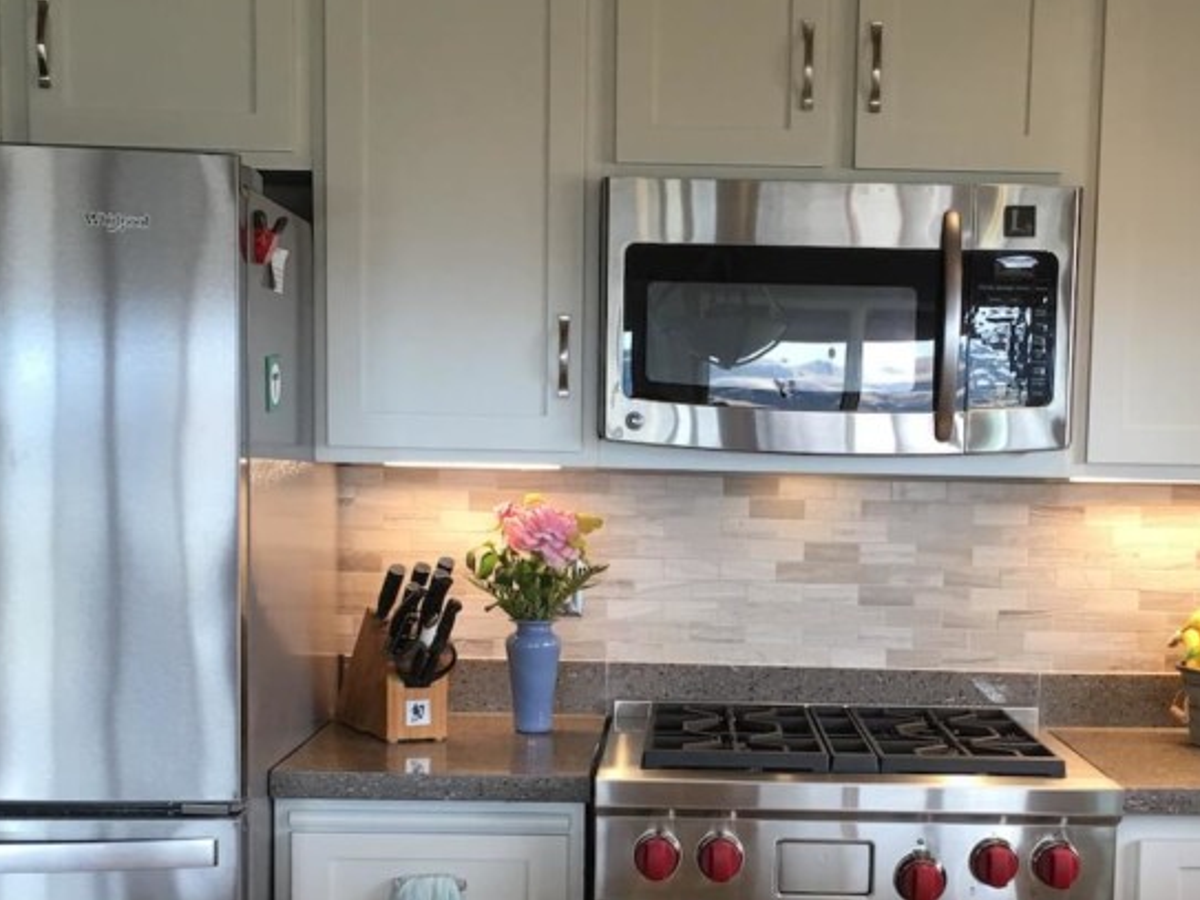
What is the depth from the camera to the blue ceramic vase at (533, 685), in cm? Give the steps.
Edge pixels: (533, 621), (533, 736)
True size across the view ≈ 19.4 cm
Size in pixels = 736 − 621 = 115 px
Focal length ≈ 1940 px
Depth = focal length × true size / size in pixels = 1940 × 19.4 / 115 = 327.3 cm
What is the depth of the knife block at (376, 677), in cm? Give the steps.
Edge pixels: (384, 622), (384, 743)
True size across the view ≈ 20.1 cm
Size in pixels = 743 − 622 = 121 px
Depth = focal length × true size / size in pixels = 1940 × 20.1 / 121 = 322.3 cm
